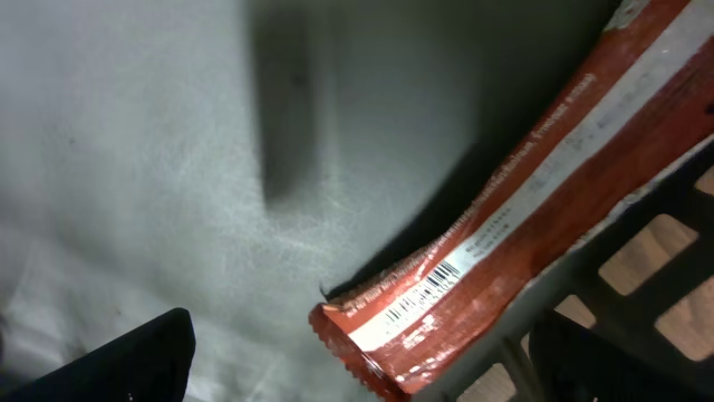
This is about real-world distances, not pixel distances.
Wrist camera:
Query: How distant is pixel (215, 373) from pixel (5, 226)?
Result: Around 3.9in.
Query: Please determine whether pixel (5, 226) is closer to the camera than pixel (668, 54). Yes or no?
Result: No.
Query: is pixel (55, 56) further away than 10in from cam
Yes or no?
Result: No.
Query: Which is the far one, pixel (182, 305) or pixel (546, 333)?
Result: Pixel (182, 305).
